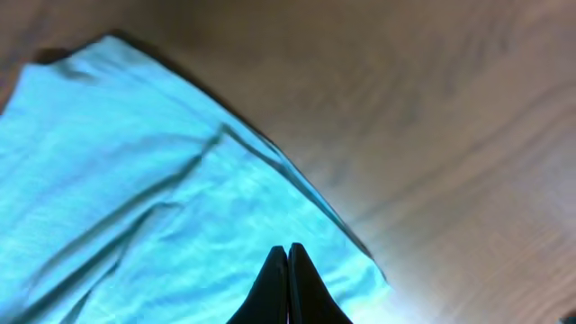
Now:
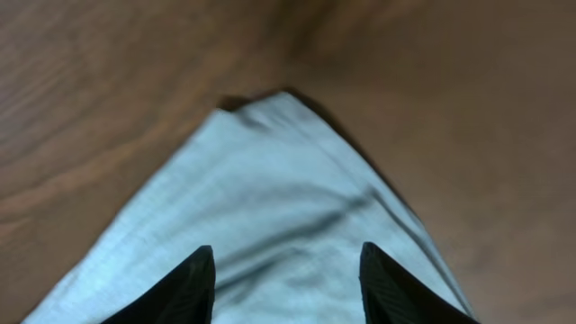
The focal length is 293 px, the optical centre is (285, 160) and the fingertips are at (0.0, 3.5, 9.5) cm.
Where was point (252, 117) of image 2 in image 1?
[75, 68]
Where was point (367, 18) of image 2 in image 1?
out of view
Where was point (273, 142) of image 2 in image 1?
[107, 93]
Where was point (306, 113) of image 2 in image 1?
[136, 56]
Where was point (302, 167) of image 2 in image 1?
[148, 115]
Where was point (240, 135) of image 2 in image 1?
[66, 89]
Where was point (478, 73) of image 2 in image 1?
out of view
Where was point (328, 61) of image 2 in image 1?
out of view
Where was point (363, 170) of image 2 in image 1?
[210, 107]
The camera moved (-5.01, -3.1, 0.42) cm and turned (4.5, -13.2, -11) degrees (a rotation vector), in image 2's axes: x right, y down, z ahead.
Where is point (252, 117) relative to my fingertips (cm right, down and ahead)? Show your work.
In image 1: (75, 68)
Lens distortion: small
With the camera's turn undone = (75, 68) rotated by (-4.5, 13.2, 11) degrees = (183, 75)
Disparity in x = 183 - 252 = -69 px
Pixels from centre = 183 - 285 = -102 px
Depth = (focal length * move right - pixels from centre * move ahead) / disparity = (293 * (-5.01) - (-102) * 0.42) / (-69) = (-1467.93 - (-42.84)) / (-69) = -1425.09 / (-69) = 20.7 cm
Right of the camera = (x - centre x) * depth / focal length = (252 - 285) * 20.7 / 293 = -2.3 cm
Down from the camera = (y - centre y) * depth / focal length = (117 - 160) * 20.7 / 293 = -3.0 cm
From the fingertips = (right, down, depth) - fingertips = (-2.3, -3.0, 20.7) - (0.0, 3.5, 9.5) = (-2.3, -6.5, 11.2) cm
Between the fingers? no
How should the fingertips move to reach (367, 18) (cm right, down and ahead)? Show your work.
In image 1: out of view, so can't triangulate
Depth: about 18.3 cm
Right of the camera: about 5.2 cm
Down from the camera: about -9.0 cm
From the fingertips = (right, down, depth) - fingertips = (5.2, -9.0, 18.3) - (0.0, 3.5, 9.5) = (5.2, -12.5, 8.8) cm
Between the fingers? no
